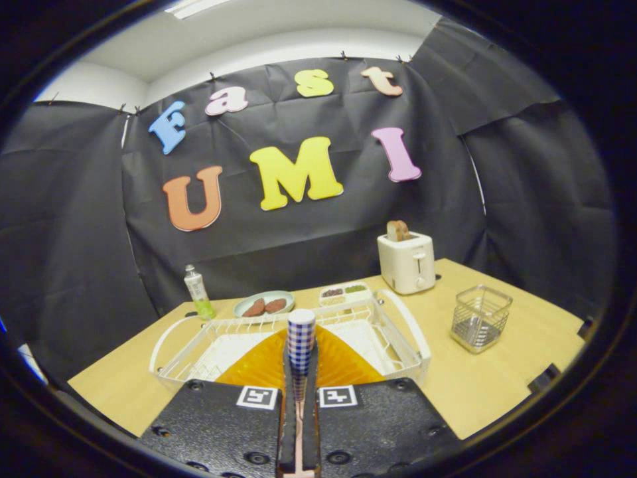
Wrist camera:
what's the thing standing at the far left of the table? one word Bottle
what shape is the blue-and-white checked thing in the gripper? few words Upright cylinder
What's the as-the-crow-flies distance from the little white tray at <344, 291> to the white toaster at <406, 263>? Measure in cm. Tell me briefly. About 23.1 centimetres.
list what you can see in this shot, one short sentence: A gripper holding a checked cylinder, a dish rack, a bottle, a plate of food, a divided tray, a toaster with bread, a wire basket, and colorful letters on a black curtain.
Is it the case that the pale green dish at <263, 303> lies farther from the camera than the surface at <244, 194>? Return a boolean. False
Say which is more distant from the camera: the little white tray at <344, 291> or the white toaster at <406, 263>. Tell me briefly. Farther: the little white tray
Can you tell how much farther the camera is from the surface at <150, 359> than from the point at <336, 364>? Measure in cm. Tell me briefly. The surface at <150, 359> is farther by 22.5 centimetres.
